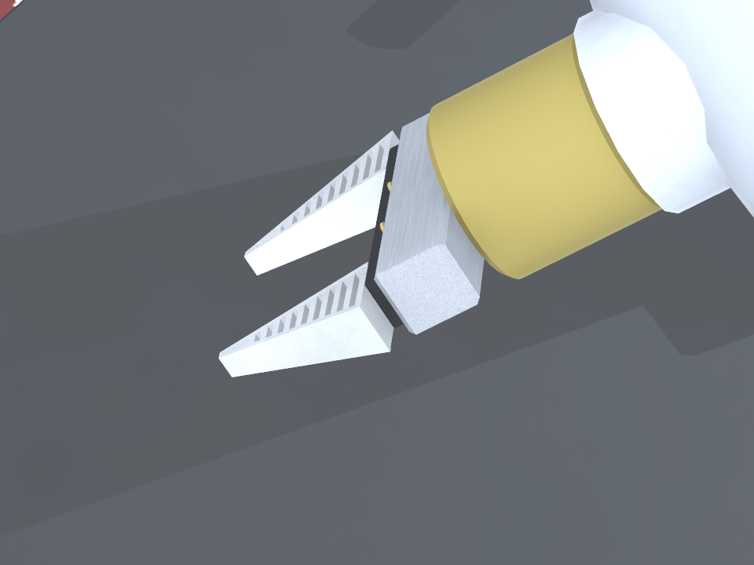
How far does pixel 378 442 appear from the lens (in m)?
1.65

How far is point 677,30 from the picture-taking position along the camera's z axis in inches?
48.52

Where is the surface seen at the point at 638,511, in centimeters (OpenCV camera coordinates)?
(12.5, 10.9, 163.5)

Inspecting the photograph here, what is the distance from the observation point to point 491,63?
1736mm

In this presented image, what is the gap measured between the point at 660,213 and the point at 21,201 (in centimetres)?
31.8

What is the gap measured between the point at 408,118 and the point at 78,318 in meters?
0.20

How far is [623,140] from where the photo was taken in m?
1.25

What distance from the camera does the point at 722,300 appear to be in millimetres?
1682

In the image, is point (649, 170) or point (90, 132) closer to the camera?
point (649, 170)

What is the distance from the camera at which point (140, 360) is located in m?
1.67

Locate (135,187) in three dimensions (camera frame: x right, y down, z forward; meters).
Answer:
(-0.120, -0.047, 1.707)

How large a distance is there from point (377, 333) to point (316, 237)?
0.12 meters

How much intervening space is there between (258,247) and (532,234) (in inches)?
5.64

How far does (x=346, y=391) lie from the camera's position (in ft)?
5.45

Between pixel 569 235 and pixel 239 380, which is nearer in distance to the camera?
pixel 569 235

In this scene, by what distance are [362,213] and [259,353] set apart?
96 millimetres

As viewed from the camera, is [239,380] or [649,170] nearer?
[649,170]

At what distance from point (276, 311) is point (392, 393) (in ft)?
0.23

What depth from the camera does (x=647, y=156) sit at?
124.7 centimetres

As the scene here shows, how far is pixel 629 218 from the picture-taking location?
127.6 centimetres

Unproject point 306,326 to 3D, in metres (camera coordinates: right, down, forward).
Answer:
(-0.026, 0.016, 1.267)
